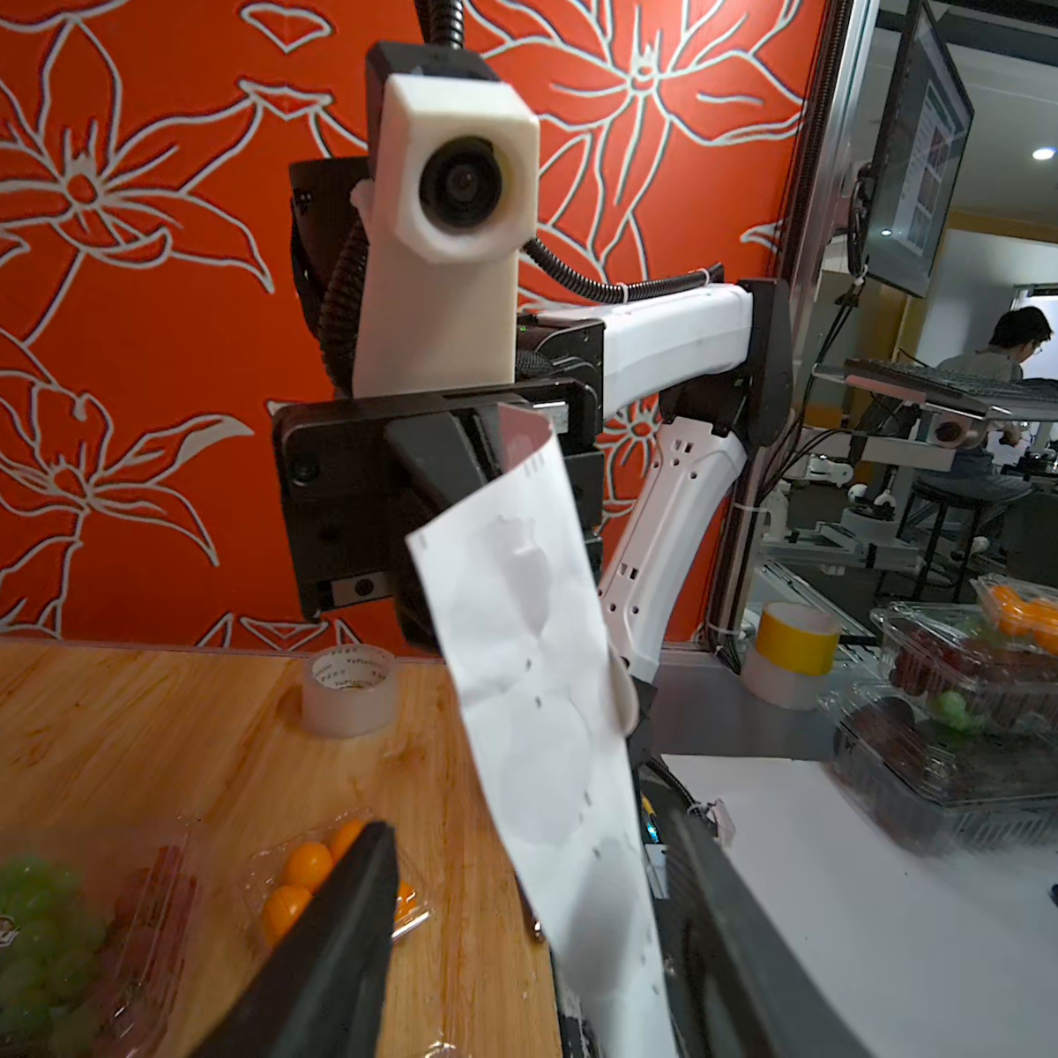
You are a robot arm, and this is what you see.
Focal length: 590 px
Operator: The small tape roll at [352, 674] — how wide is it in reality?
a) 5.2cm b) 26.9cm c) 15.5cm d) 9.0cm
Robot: d) 9.0cm
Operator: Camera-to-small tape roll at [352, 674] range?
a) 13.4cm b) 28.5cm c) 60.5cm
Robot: c) 60.5cm
